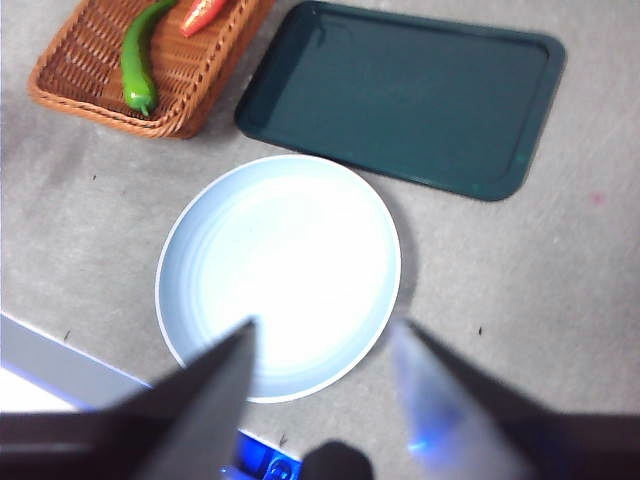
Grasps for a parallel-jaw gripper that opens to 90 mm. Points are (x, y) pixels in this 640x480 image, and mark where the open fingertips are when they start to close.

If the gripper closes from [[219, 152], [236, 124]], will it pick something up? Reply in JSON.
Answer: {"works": false, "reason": "misses"}

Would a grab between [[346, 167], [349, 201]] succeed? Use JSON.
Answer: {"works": false, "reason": "off_balance"}

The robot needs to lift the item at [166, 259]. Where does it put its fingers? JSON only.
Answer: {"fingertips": [[335, 198], [360, 169]]}

